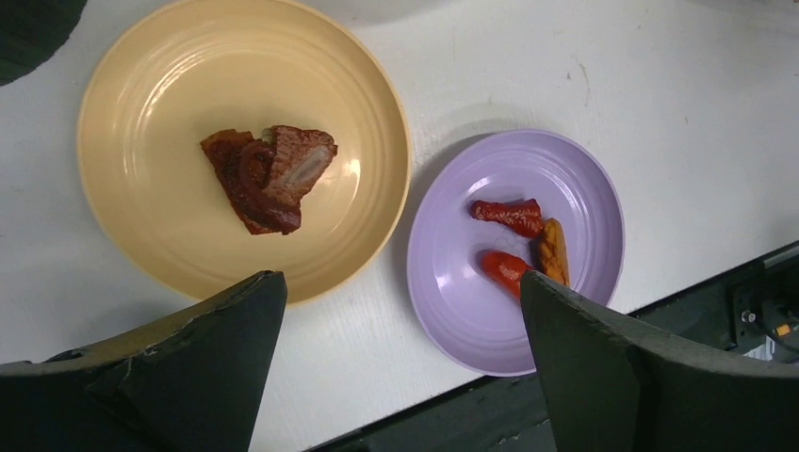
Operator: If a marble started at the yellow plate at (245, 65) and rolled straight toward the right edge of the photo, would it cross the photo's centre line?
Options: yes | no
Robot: yes
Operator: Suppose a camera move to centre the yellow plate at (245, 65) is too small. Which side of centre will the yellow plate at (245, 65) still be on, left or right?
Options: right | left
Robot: left
